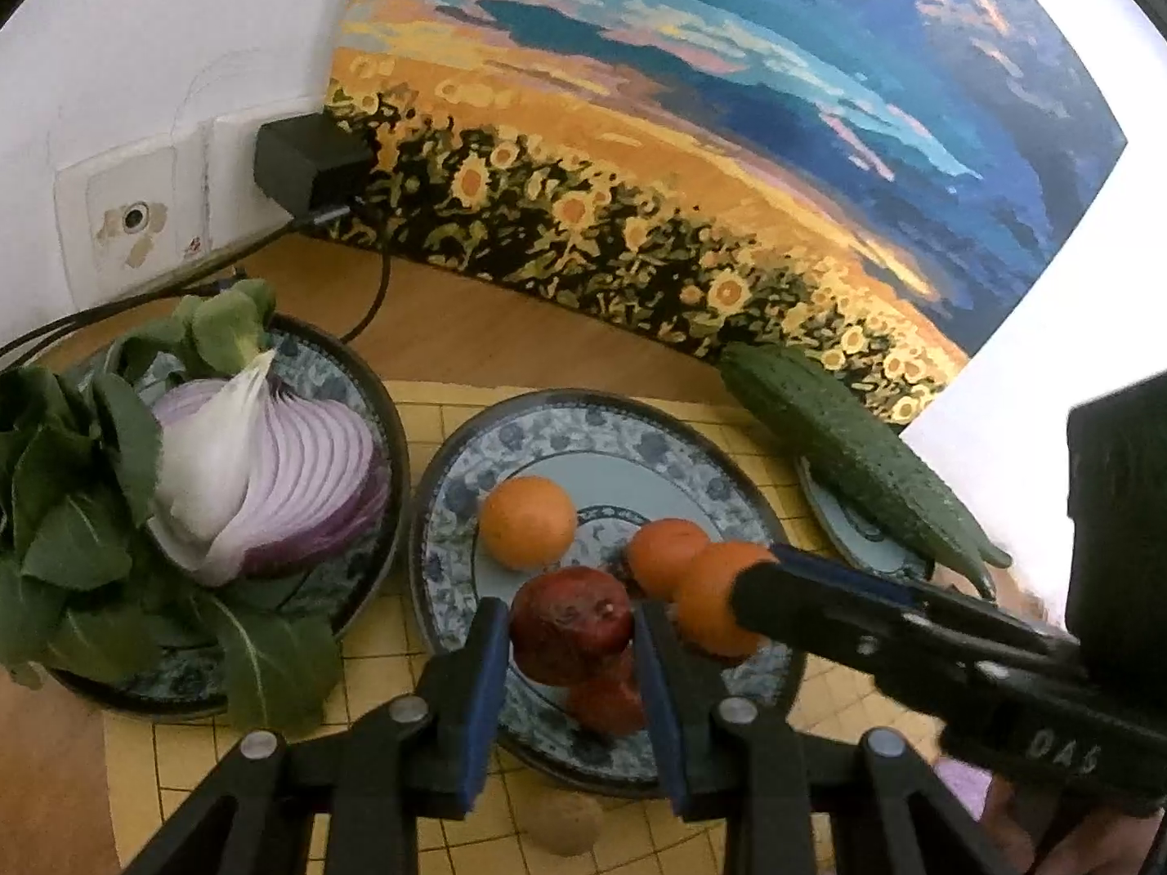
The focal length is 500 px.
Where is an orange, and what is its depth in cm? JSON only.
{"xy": [661, 549], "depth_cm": 18.3}
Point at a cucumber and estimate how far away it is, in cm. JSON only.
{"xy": [852, 449], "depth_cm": 25.1}
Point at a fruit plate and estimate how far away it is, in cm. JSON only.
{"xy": [629, 464], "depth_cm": 23.6}
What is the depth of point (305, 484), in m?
0.12
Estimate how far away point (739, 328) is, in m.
0.31
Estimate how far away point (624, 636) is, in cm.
11.4
